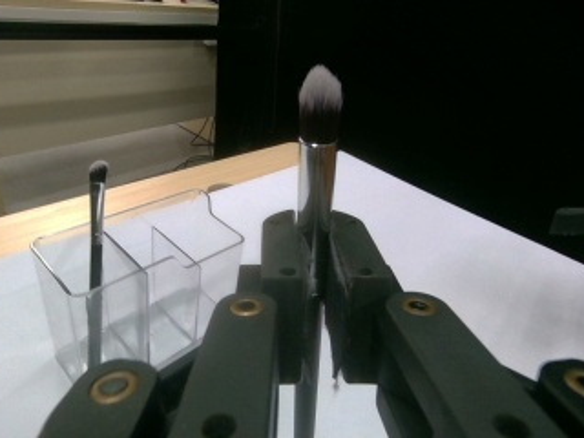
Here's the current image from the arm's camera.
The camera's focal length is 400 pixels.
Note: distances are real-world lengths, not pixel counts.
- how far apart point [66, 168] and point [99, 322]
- about 171 centimetres
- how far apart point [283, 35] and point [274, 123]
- about 32 centimetres
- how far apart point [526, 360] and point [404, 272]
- about 13 centimetres
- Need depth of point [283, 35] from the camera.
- about 138 centimetres
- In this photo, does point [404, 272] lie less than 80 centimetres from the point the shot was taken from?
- yes
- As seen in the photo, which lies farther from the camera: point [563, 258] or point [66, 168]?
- point [66, 168]
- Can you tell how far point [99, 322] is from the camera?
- about 21 centimetres
